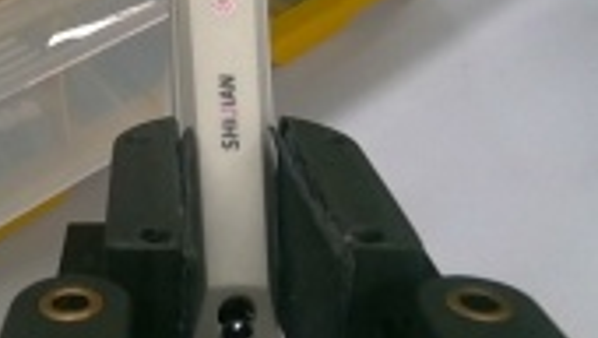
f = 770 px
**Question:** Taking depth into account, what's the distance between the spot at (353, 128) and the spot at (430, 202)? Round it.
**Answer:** 5 centimetres

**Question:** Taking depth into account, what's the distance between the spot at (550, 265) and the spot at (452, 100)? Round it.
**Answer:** 10 centimetres

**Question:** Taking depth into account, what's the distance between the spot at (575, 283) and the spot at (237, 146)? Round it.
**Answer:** 31 centimetres

